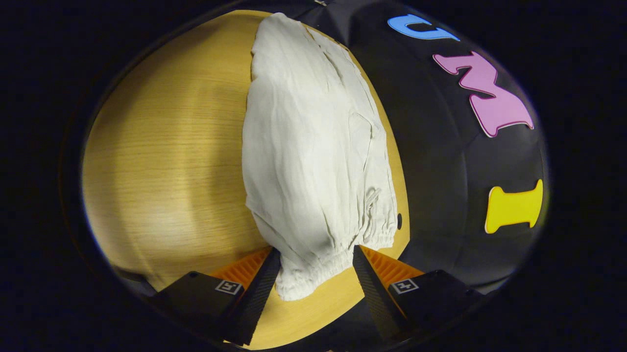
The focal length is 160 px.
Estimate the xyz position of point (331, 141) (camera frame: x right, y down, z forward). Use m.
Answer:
(0.021, -0.054, 0.188)

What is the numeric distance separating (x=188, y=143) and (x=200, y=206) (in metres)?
0.05

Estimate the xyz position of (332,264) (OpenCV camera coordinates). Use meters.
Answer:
(0.020, 0.107, 0.149)

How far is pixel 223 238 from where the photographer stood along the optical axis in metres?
0.10

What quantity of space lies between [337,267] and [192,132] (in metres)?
0.21

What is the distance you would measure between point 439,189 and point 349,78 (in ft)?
1.45

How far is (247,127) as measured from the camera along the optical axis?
12.1 centimetres

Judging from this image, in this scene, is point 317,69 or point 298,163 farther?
point 317,69

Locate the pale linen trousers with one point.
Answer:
(323, 266)

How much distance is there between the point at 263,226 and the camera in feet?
0.39

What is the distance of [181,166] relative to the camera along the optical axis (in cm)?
8.3

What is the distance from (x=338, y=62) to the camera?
306 millimetres

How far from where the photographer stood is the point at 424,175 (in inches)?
16.06

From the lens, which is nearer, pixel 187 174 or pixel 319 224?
pixel 187 174

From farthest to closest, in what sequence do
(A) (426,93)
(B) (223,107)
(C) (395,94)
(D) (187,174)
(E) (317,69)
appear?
(C) (395,94) > (A) (426,93) > (E) (317,69) > (B) (223,107) > (D) (187,174)

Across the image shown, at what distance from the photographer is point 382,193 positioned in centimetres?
27.8

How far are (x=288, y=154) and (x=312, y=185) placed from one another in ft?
0.13

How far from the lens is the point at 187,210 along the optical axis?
0.08 metres
